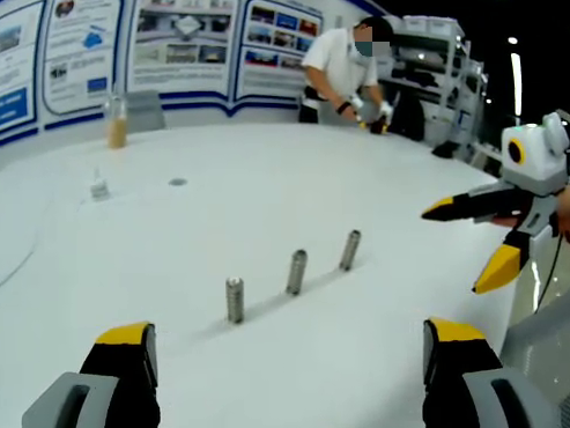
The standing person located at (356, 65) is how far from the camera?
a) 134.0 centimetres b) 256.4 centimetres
a
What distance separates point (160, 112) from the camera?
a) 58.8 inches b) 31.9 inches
a
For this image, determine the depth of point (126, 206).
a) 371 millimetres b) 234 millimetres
a
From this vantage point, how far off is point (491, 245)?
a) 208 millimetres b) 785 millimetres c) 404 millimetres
c
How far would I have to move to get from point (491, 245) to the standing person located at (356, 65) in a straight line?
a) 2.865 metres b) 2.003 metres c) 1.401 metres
c
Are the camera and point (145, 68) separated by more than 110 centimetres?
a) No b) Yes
b
